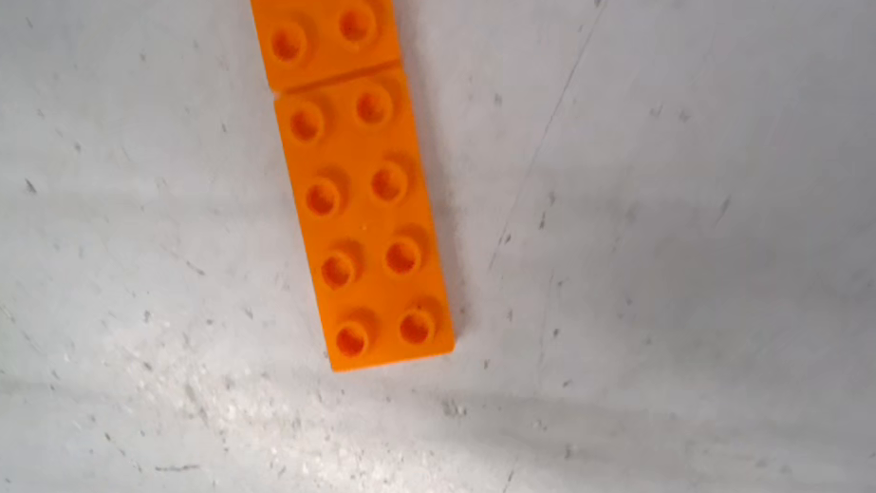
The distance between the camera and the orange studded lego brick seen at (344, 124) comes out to fifteen centimetres.
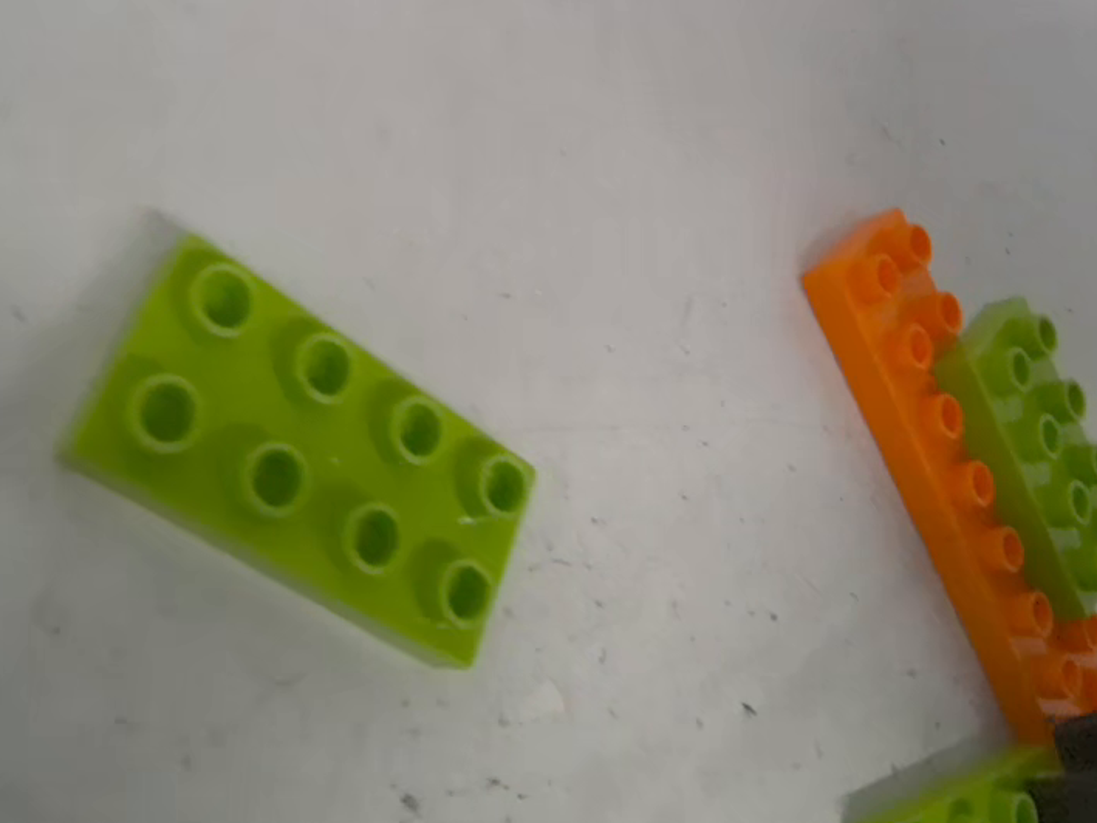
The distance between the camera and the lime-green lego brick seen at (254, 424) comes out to fourteen centimetres.
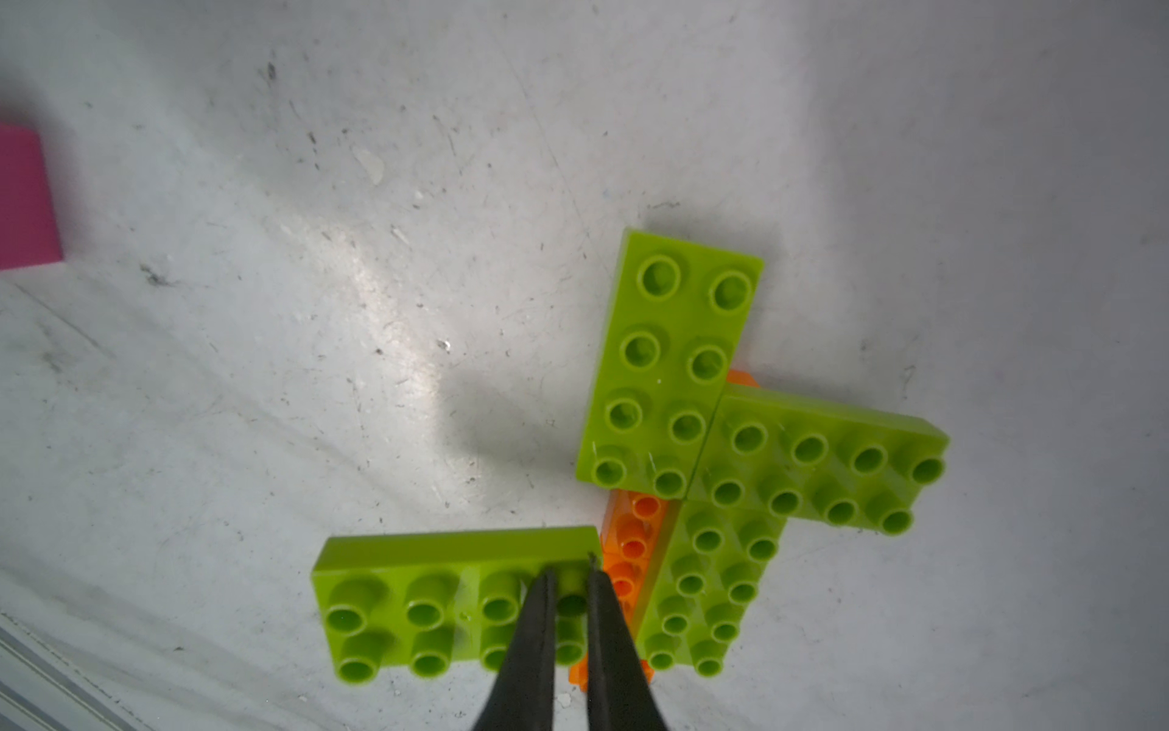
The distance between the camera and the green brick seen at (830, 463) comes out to eleven centimetres.
